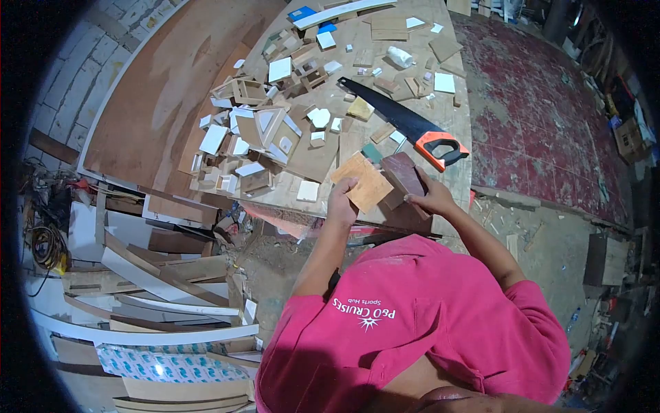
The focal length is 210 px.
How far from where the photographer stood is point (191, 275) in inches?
48.05

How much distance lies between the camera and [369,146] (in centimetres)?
64.5

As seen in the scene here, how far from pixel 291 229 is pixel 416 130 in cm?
56.2

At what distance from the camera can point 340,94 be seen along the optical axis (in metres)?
0.71

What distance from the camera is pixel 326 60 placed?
0.74 metres

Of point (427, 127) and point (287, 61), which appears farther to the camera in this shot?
point (287, 61)

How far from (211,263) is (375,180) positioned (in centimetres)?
155.9

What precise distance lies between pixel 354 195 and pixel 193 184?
2.769 ft

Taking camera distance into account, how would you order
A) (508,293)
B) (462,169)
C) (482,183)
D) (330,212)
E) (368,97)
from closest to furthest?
(508,293) < (330,212) < (462,169) < (368,97) < (482,183)

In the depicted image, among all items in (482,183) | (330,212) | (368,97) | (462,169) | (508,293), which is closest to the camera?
(508,293)

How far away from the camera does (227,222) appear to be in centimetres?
156.9

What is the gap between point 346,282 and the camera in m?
0.30

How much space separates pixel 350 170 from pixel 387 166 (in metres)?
0.16

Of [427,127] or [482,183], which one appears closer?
[427,127]

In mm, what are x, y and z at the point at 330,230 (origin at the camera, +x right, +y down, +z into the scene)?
(-21, 33, 408)

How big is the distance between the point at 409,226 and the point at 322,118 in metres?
0.44

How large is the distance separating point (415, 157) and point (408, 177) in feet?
0.51

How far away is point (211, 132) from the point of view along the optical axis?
70.6 cm

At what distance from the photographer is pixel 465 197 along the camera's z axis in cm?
57.5

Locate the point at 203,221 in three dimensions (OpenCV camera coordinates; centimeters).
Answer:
(-111.5, 6.1, 144.9)

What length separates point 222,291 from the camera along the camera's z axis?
4.698 feet

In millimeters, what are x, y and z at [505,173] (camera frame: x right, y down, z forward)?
(1088, -264, 1074)

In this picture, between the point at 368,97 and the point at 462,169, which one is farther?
the point at 368,97
